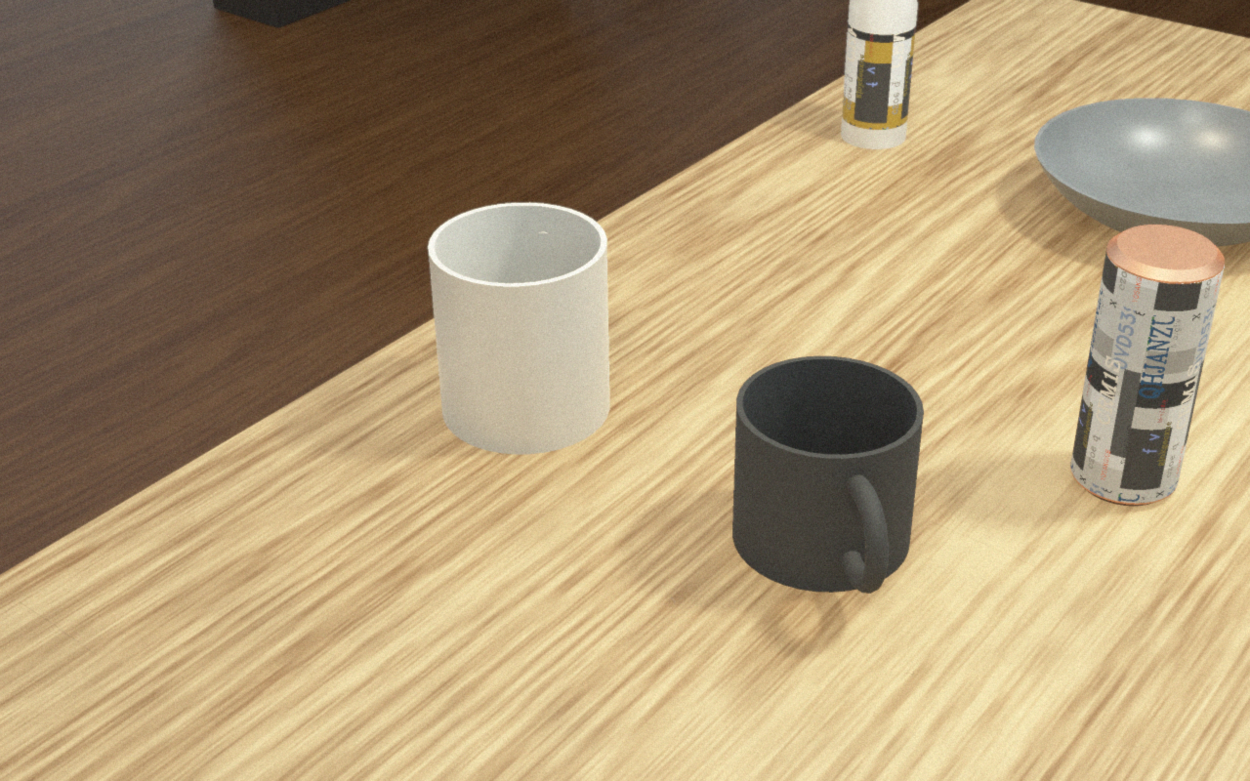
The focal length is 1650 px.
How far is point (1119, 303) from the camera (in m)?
0.768
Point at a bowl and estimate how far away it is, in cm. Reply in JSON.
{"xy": [1153, 164], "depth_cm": 113.4}
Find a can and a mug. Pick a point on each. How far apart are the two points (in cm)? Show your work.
Can: pixel (1145, 362), depth ≈ 77.3 cm
Mug: pixel (825, 495), depth ≈ 73.9 cm
Offset in the image plane ≈ 16.6 cm
Depth offset = 77.3 - 73.9 = 3.4 cm
Straight-line distance = sqrt(offset in the image plane^2 + depth offset^2) = sqrt(16.6^2 + 3.4^2) = 16.9 cm
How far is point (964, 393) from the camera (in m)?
0.909
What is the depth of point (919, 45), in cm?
134.6
